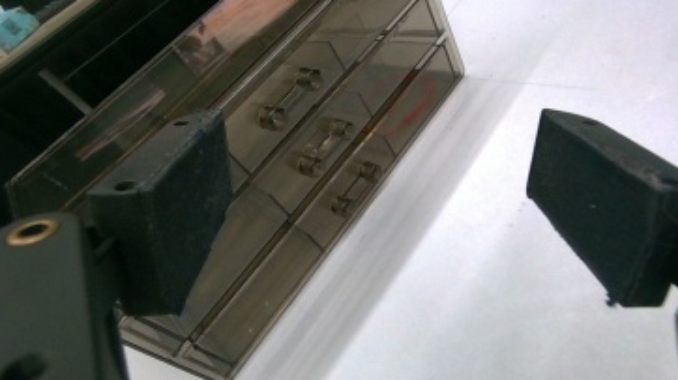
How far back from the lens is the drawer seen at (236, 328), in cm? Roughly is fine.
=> Somewhere near 20 cm.
